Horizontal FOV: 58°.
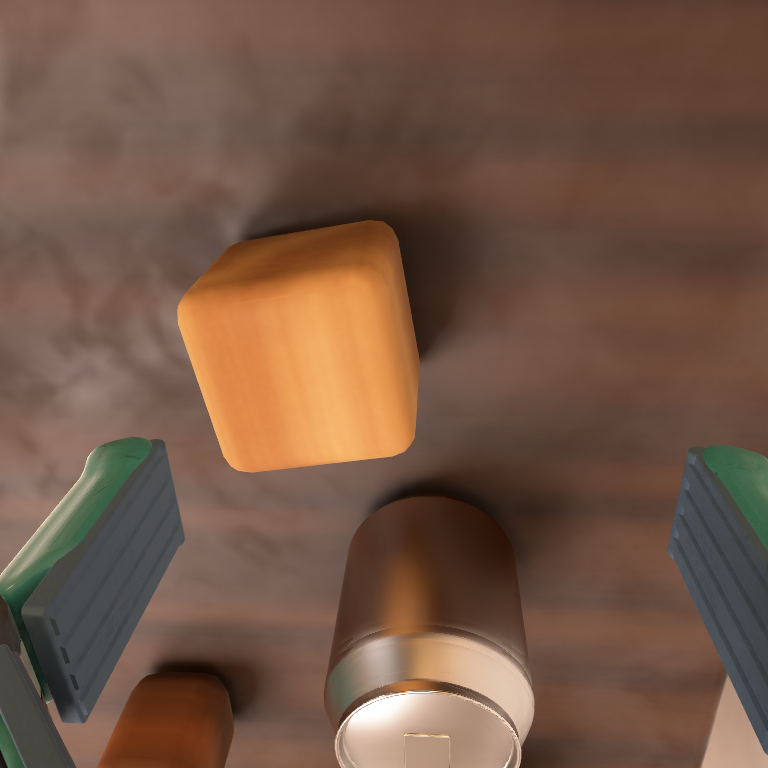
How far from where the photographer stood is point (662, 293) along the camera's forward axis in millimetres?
234

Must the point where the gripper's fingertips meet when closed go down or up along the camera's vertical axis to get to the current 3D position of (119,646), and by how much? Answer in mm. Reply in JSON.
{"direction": "down", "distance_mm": 22}

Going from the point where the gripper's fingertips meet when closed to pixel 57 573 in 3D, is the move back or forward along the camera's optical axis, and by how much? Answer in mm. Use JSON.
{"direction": "back", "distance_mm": 34}

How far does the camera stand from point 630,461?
0.873ft

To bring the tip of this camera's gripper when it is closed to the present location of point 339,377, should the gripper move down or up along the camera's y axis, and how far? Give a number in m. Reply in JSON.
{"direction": "up", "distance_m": 0.023}

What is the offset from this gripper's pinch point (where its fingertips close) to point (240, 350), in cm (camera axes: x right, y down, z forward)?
(-4.6, -3.0, 5.4)

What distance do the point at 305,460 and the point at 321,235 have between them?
0.070 metres

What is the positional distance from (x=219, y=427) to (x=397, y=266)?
72 mm

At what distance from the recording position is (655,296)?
235 millimetres

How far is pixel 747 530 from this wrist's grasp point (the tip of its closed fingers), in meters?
0.057

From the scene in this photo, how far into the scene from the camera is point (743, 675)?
4.07 inches

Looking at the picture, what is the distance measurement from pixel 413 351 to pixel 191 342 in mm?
73

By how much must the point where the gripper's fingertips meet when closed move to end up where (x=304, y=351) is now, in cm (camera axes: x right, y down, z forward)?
(-2.8, -3.0, 5.2)

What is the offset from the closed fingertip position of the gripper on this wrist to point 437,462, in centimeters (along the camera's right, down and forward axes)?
(1.4, 1.0, 13.8)

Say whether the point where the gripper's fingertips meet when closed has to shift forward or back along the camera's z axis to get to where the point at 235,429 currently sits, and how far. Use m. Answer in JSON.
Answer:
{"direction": "forward", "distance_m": 0.066}

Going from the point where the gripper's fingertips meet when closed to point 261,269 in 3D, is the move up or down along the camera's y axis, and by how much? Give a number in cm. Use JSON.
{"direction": "up", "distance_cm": 5.3}

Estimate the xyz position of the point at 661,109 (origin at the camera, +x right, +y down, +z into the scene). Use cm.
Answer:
(8.3, -8.2, 20.8)

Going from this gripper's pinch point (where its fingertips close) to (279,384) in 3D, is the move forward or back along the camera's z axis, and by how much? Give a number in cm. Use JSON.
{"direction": "forward", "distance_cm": 5.8}

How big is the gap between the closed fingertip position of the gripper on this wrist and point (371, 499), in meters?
0.152

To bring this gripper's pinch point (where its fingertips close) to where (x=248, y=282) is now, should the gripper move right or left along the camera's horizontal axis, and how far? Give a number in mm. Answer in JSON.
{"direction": "left", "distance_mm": 43}
